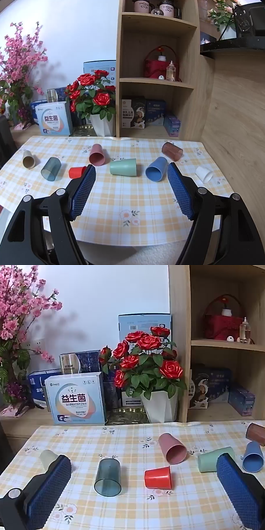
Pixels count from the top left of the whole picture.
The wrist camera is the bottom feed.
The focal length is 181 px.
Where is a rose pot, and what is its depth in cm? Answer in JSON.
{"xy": [160, 402], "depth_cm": 70.8}
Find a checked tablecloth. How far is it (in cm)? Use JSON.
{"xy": [144, 528], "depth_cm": 33.4}
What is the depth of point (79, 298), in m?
0.856
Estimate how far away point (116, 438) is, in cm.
68.1
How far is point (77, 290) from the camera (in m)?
0.836
